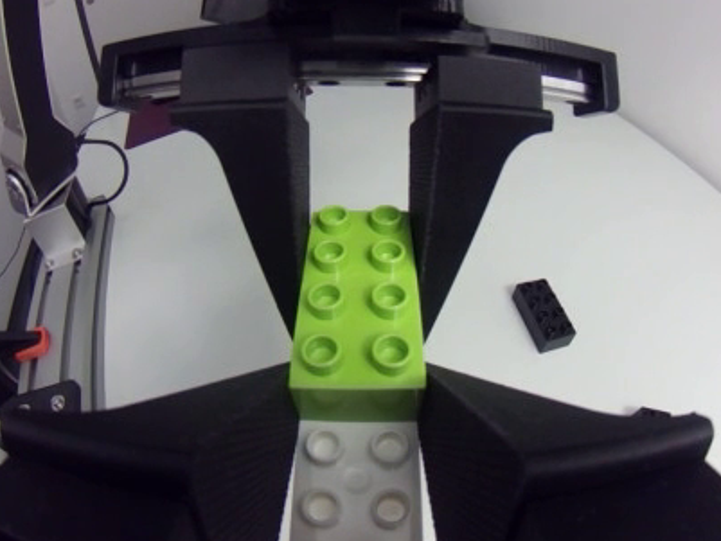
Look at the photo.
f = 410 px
viewer distance to pixel column 63, row 232: 0.35m
viewer distance to pixel column 493, row 130: 0.09m
viewer distance to pixel column 581, row 342: 0.32m
viewer distance to pixel column 337, row 407: 0.10m
viewer distance to pixel column 509, row 171: 0.49m
